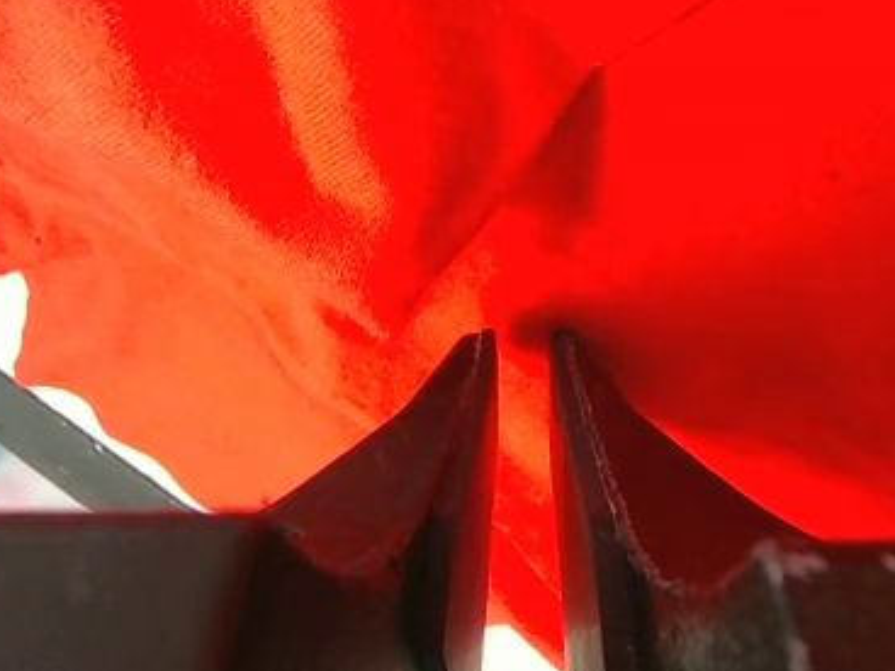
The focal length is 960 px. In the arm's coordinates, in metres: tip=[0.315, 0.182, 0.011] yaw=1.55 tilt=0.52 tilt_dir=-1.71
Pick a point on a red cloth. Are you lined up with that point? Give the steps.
Red cloth: pixel (784, 15)
Where the gripper would land: (521, 351)
Error right in the picture ≈ 0.030 m
Error up in the picture ≈ 0.072 m
Picture right, in the arm's axes = (cos(yaw), sin(yaw)) = (cos(1.55), sin(1.55)) = (0.021, 1.000)
Picture up, in the arm's axes = (-sin(yaw), cos(yaw)) = (-1.000, 0.021)
Move = error right × picture right + error up × picture up = 0.030 × (0.021, 1.000) + 0.072 × (-1.000, 0.021) = (-0.071, 0.032) m
Target = tip + move = (0.315, 0.182) + (-0.071, 0.032) = (0.244, 0.214) m
Distance to move = √((-0.071)² + 0.032²) = 0.078 m
Lined up (within 0.02 m)? 0.078 ≥ 0.02, so no
